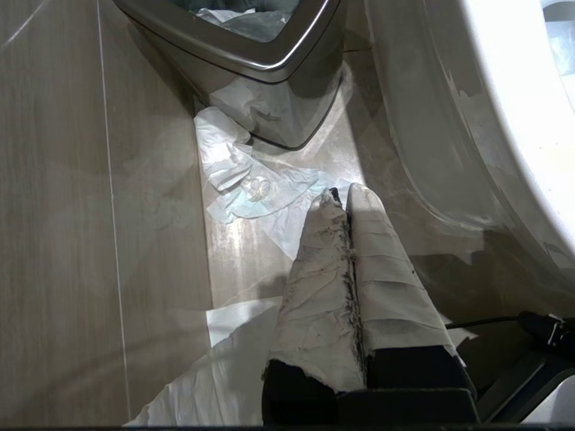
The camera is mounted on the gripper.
Of pixel 53,240 and pixel 457,38, the camera is closer to pixel 457,38.
From where the picture was taken, pixel 129,134 is about 45.1 cm away.
Pixel 311,41 is at a depth of 39.6 cm.
Of pixel 81,28 and pixel 487,133, the lower depth value goes to pixel 487,133.
From the viewpoint of this photo, pixel 220,256 is 65.9 cm away.
